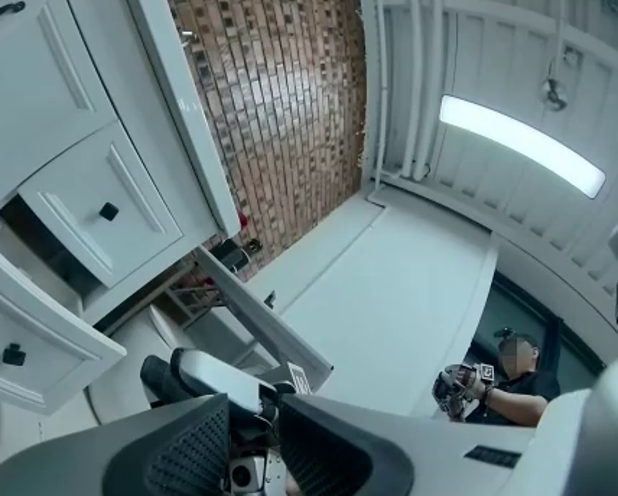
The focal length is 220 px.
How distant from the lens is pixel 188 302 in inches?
39.39

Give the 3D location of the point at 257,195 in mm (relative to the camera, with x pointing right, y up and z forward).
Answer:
(-280, 299, 1211)

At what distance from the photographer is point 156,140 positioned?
345 mm

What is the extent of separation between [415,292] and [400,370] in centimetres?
51.2

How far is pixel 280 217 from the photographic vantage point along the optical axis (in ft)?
4.714

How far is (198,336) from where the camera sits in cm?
113.8

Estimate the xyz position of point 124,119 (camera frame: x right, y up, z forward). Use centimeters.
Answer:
(-30.5, 24.7, 28.1)

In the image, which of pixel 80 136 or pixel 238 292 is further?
pixel 238 292

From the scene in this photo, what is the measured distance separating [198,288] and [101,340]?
2.612 ft

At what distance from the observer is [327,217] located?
6.119ft

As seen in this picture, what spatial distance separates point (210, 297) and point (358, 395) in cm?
95.8

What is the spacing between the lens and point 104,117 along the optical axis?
0.251 meters

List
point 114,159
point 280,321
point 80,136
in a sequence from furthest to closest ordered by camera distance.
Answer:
point 280,321
point 114,159
point 80,136

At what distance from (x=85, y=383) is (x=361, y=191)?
7.301 ft

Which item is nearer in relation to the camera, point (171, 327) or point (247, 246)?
point (171, 327)

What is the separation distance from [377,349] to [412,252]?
78.3 cm

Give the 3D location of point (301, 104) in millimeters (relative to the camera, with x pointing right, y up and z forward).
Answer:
(-15, 810, 1169)

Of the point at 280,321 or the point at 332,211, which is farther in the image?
the point at 332,211

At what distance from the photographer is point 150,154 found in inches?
13.58

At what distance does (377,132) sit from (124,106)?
78.07 inches

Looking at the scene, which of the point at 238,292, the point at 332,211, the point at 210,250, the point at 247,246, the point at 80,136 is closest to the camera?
the point at 80,136

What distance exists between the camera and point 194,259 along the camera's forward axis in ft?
3.017

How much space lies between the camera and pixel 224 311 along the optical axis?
49.61 inches
